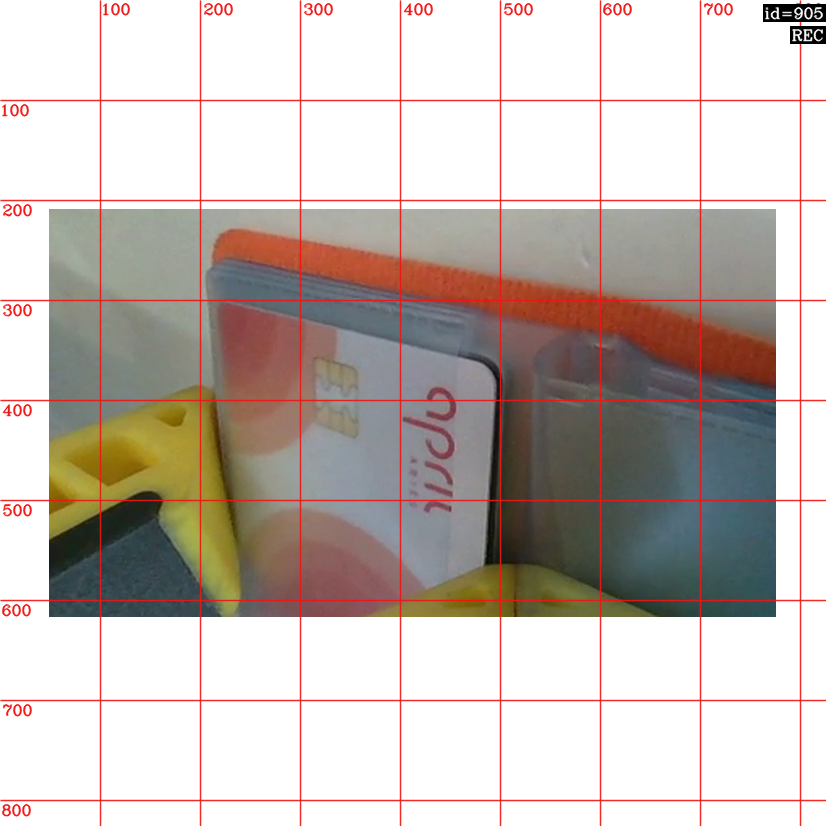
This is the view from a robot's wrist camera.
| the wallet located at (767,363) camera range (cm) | 7.0 |
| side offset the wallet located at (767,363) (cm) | right 2.8 |
